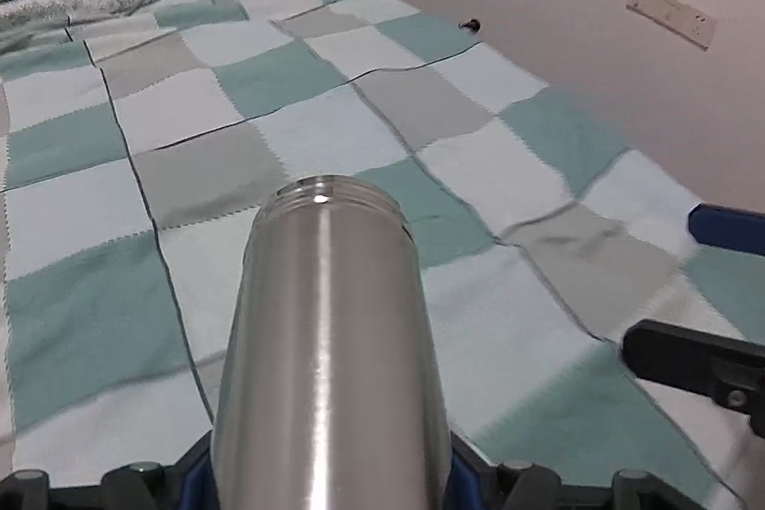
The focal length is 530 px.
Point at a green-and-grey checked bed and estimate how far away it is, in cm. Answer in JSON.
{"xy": [65, 321], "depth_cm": 26.7}
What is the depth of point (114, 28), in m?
0.521
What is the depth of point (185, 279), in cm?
29.6
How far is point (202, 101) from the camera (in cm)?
42.6
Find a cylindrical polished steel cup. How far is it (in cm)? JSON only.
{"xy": [328, 400], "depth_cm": 11.0}
